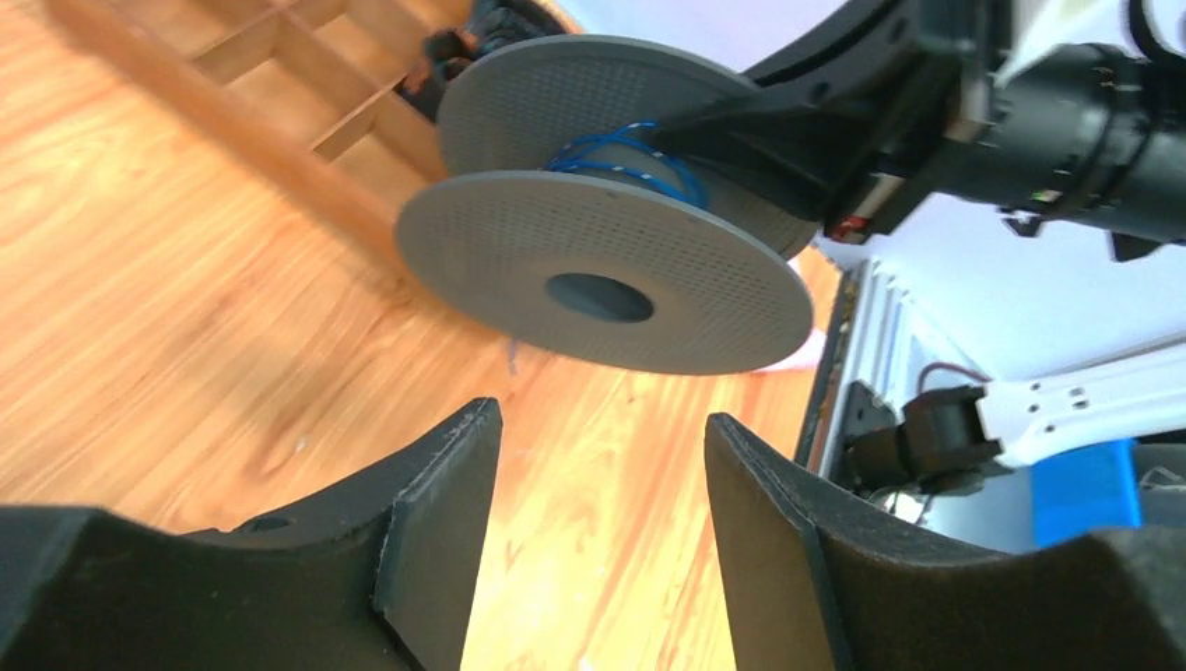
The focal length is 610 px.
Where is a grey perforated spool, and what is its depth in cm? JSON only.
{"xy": [590, 266], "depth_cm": 25.7}
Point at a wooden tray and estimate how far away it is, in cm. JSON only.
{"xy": [277, 70], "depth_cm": 44.3}
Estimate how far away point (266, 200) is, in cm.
40.6
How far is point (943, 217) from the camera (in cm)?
73.0
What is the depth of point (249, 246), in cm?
38.9
